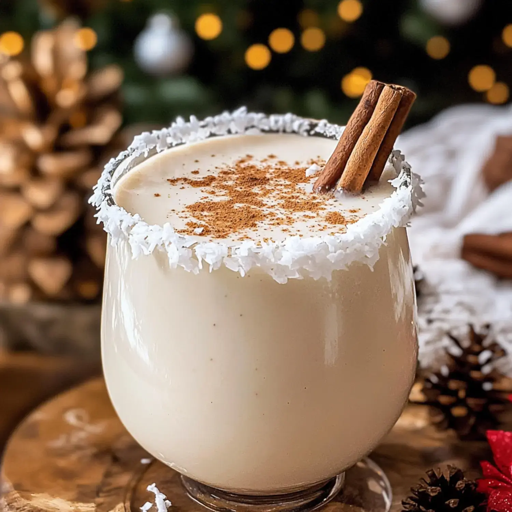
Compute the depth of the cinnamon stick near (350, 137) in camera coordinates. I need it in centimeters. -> 31.7 cm
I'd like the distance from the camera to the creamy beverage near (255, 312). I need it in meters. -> 0.278 m
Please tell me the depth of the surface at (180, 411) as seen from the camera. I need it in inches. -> 11.5 in
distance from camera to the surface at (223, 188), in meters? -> 0.312 m
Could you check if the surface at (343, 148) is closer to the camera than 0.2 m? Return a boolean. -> false
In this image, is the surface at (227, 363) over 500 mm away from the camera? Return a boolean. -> false
